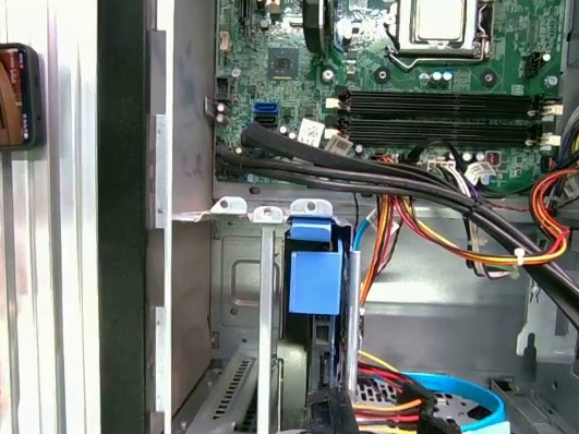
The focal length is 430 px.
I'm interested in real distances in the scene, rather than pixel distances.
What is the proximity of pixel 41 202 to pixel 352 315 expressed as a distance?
0.943 feet

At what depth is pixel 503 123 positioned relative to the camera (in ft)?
0.987

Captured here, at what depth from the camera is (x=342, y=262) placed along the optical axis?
18.6cm

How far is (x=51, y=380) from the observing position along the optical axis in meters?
0.358

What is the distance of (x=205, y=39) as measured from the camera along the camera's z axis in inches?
11.83

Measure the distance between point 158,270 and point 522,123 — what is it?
26.6 cm

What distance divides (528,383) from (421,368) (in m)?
0.084

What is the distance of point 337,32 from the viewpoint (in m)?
0.312

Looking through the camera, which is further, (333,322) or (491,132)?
(491,132)

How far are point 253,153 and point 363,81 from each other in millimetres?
94

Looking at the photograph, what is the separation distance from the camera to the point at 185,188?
27.1cm

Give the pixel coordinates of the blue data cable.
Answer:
[486, 397]

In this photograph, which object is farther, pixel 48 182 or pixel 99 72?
pixel 48 182

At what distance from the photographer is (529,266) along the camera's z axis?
23.2cm

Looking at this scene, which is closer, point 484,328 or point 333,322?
point 333,322

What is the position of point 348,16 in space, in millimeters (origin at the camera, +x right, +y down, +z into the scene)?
(42, -142, 312)

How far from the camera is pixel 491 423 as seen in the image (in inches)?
5.92

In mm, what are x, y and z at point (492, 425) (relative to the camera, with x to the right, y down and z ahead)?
(73, 76, 149)
